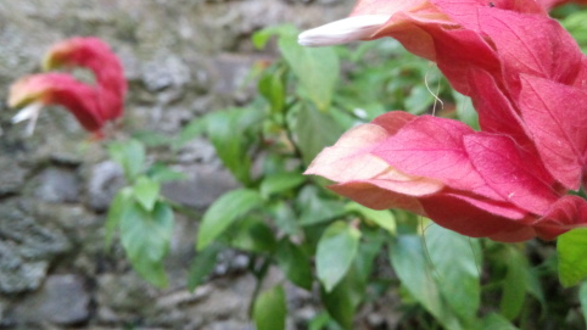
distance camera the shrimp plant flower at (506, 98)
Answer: 14.8 centimetres
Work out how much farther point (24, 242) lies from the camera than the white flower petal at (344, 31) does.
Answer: 19.7 centimetres
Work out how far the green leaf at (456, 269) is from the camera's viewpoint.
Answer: 23.7 centimetres
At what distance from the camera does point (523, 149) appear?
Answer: 14.8 centimetres
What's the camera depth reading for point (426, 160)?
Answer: 13.9 centimetres
